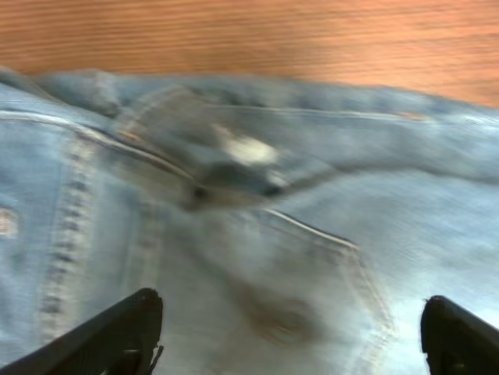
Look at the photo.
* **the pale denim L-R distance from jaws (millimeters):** 7 to the right
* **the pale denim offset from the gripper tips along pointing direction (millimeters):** 99
